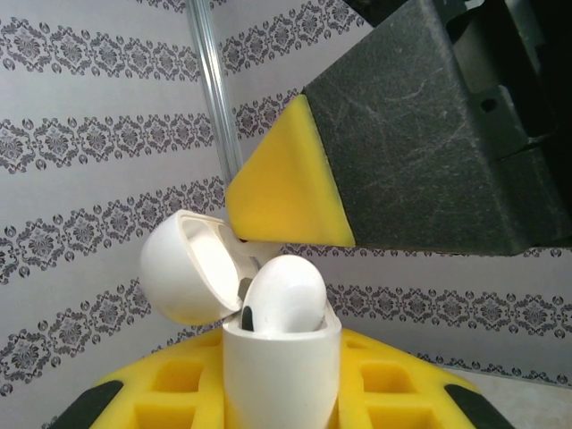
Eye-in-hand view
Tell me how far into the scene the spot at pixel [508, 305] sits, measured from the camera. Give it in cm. 56.4 cm
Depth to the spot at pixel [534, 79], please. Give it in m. 0.076 m
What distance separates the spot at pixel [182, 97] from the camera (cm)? 70.0 cm
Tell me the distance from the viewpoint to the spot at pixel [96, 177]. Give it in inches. 21.6 in
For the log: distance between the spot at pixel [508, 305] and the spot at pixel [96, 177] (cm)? 69.1 cm
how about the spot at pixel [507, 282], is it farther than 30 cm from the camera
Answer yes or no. yes
